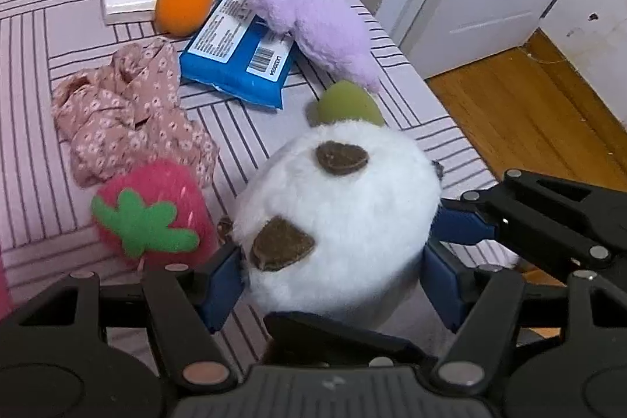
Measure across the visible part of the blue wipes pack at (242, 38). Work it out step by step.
Physical size ≈ 7.1 cm
Endpoints: (203, 25), (295, 56)
Size in pixels = √((295 - 203)² + (56 - 25)²) = 97 px
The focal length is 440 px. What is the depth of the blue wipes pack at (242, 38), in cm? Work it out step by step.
Depth = focal length · physical size / size in pixels = 440 · 7.1 / 97 = 32.2 cm
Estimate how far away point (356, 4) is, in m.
0.402
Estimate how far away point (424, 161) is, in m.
0.148
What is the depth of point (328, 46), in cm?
28.8
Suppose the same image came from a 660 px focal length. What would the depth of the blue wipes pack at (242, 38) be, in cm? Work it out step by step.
Depth = focal length · physical size / size in pixels = 660 · 7.1 / 97 = 48.3 cm
